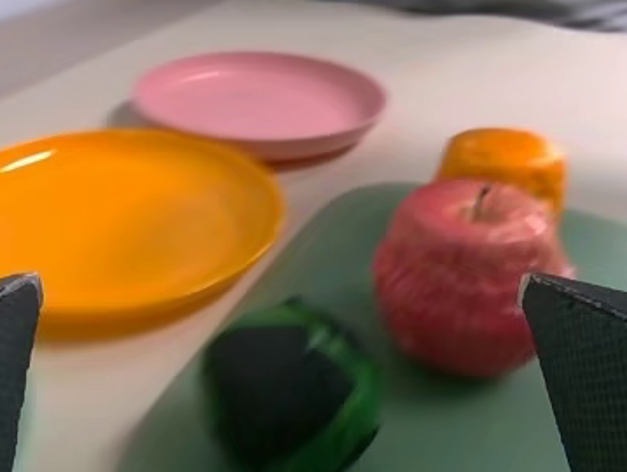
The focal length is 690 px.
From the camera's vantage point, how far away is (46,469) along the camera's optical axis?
23.1 centimetres

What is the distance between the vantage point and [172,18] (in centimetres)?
80.7

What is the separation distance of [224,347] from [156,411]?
59mm

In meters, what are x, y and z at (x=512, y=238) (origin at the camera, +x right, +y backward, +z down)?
(0.071, -0.261, 0.001)

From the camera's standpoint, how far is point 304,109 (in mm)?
546

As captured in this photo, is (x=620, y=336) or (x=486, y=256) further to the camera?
(x=486, y=256)

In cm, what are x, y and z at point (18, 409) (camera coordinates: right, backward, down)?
(-3.9, -8.6, 2.3)

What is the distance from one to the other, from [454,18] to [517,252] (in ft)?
2.165

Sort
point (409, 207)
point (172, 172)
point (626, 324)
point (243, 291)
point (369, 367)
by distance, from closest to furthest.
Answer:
point (626, 324), point (369, 367), point (409, 207), point (243, 291), point (172, 172)

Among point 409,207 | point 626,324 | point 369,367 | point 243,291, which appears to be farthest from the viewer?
point 243,291

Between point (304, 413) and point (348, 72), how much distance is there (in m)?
0.411

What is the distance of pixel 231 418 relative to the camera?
213 mm

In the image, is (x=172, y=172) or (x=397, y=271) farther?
(x=172, y=172)

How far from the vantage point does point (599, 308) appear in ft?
0.281

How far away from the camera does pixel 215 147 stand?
437 mm

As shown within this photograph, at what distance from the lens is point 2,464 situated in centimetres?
8.0

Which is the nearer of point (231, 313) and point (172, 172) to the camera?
point (231, 313)

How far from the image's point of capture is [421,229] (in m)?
0.264

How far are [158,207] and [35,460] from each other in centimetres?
19.0

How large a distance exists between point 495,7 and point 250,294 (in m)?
0.694

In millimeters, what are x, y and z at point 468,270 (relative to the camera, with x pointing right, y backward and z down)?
(55, -257, 12)

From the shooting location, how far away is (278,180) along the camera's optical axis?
439 mm

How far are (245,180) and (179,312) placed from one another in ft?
0.393
